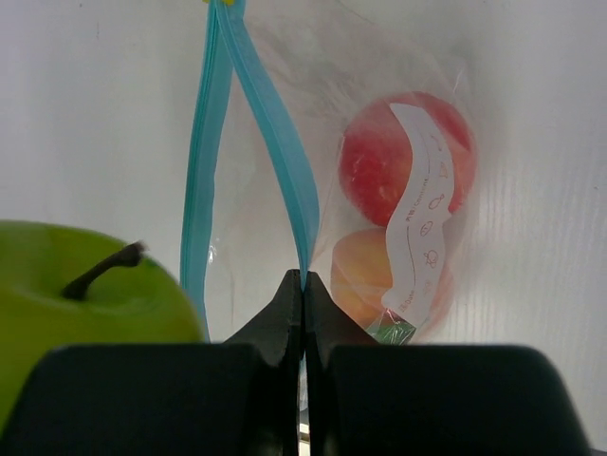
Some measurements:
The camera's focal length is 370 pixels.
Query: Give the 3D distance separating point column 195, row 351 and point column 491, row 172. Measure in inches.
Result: 10.1 inches
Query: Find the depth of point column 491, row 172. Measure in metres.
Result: 0.247 metres
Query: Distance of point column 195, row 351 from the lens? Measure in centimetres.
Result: 3.5 centimetres
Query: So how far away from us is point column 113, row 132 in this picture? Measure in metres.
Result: 0.369 metres
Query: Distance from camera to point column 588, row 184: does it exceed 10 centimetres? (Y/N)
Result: Y
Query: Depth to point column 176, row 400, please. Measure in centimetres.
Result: 3.1 centimetres
